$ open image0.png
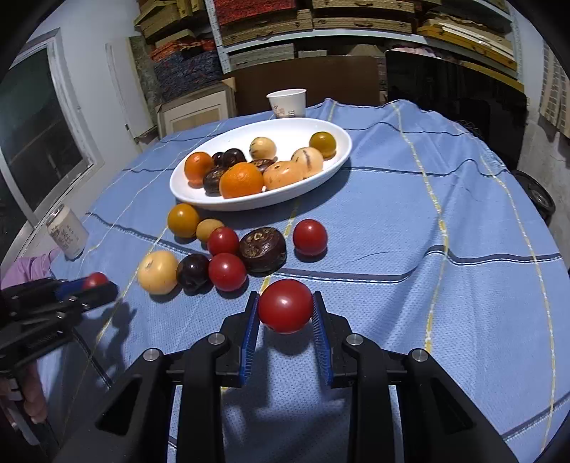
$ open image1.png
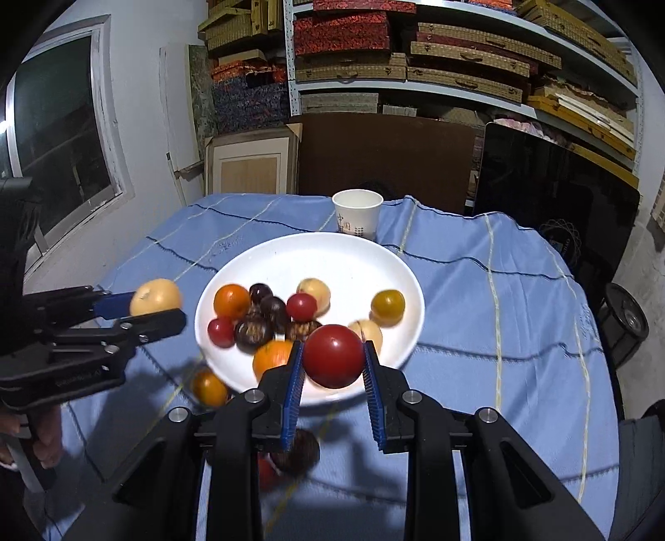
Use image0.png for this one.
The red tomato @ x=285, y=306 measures 0.03 m across.
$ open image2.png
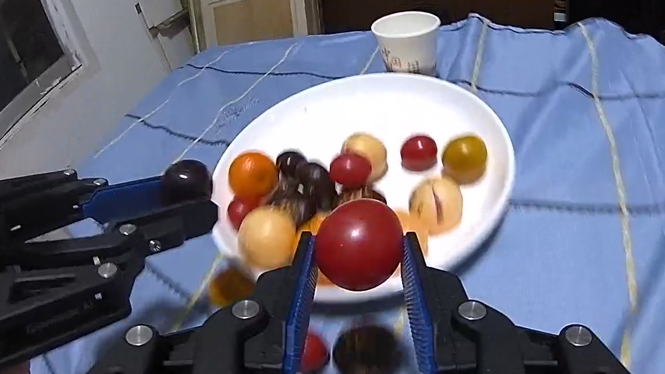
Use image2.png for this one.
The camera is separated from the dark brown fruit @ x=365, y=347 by 0.18 m.
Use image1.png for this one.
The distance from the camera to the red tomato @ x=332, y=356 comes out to 0.10 m.
